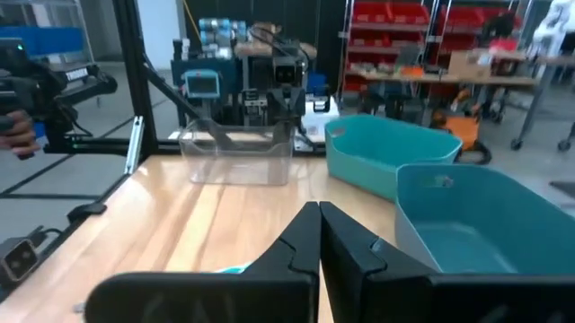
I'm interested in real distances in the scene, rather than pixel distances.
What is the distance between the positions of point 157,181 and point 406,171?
506 mm

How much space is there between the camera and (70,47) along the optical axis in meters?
3.382

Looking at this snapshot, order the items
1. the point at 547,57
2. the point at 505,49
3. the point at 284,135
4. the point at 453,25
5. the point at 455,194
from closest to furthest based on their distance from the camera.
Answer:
the point at 455,194
the point at 284,135
the point at 547,57
the point at 505,49
the point at 453,25

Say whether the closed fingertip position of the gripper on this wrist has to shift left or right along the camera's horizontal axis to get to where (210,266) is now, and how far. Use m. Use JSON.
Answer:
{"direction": "left", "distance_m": 0.123}

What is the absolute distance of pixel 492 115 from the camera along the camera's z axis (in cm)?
369.7

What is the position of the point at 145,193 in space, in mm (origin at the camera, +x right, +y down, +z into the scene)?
(-293, 62, 591)

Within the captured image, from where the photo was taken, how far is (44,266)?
40.6 centimetres

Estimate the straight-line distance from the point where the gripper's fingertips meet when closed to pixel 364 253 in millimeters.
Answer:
44

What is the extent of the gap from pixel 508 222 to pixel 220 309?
1.783ft

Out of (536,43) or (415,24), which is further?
(415,24)

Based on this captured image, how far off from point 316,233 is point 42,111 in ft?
2.798

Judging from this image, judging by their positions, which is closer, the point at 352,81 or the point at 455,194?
the point at 455,194

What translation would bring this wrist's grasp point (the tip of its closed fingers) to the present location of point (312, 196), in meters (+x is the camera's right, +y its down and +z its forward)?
(0.038, 0.052, 0.491)

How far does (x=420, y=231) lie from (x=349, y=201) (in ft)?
0.464

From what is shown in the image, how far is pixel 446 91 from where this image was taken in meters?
3.301

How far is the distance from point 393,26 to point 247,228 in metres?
3.747

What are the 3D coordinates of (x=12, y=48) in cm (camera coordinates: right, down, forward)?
(-57.0, -23.7, 59.5)

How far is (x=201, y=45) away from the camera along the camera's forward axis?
8.410 ft

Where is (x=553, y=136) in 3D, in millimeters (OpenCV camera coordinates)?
(3113, -307, 3379)

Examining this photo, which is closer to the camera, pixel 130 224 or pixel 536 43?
pixel 130 224

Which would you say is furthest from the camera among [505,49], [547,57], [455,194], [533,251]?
[505,49]

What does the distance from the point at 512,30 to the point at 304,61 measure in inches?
161.89

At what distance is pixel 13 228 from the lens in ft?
5.700

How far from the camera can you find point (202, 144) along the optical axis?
24.18 inches

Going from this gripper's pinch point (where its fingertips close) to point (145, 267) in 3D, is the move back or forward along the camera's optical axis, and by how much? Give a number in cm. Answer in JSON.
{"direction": "forward", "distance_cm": 30.1}

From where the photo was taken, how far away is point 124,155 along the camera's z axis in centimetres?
75.7

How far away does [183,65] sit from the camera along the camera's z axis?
2403 millimetres
